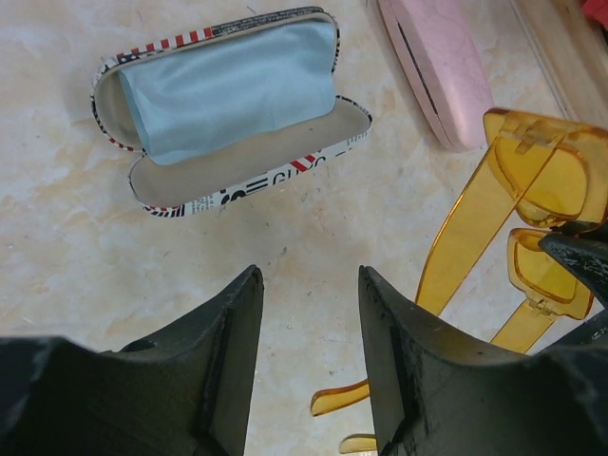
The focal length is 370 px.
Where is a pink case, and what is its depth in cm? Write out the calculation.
Location: (429, 33)
Endpoints: (410, 80), (477, 54)
Apparent size = sqrt((477 - 410)^2 + (80 - 54)^2) = 72 px
Actual size ≈ 5.8 cm
Distance from the camera = focal length * actual size / apparent size = 370 * 5.8 / 72 = 29.8 cm
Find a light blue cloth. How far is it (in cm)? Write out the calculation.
Location: (199, 100)
Endpoints: (223, 42), (251, 136)
Apparent size = sqrt((251 - 223)^2 + (136 - 42)^2) = 98 px
Actual size ≈ 6.1 cm
Distance from the camera = focal length * actual size / apparent size = 370 * 6.1 / 98 = 23.0 cm
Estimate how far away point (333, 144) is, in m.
0.232
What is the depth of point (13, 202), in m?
0.209
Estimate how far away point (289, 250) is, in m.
0.272
